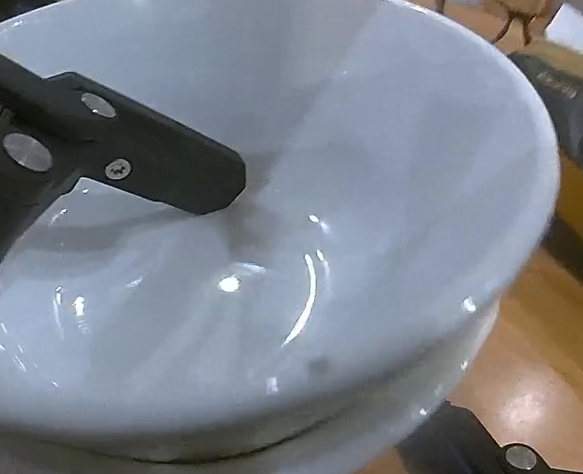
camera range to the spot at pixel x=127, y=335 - 0.098 m
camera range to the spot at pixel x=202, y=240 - 0.114 m
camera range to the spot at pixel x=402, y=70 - 0.097 m
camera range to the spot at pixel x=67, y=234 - 0.108 m
